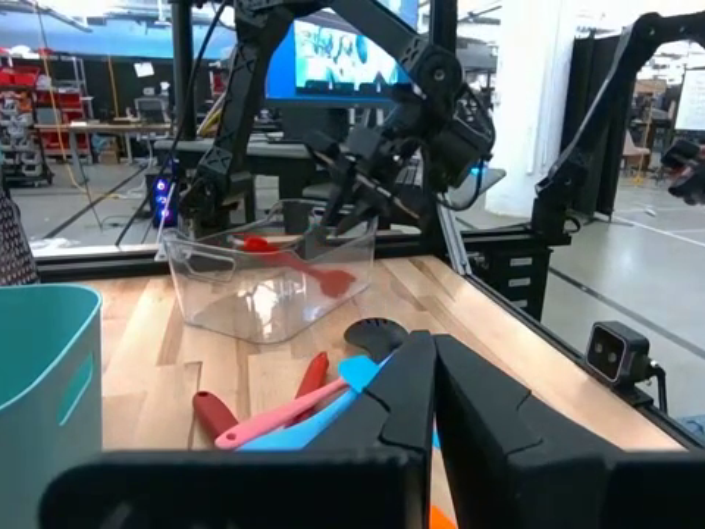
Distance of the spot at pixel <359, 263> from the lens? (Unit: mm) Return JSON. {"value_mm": 624}
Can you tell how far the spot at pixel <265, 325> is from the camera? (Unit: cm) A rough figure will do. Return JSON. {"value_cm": 51}
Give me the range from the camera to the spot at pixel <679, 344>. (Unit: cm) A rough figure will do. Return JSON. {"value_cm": 211}
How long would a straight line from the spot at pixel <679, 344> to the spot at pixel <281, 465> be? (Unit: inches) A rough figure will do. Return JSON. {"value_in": 103}
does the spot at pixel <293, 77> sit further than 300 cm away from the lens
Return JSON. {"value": false}
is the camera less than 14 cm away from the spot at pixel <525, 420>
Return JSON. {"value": true}
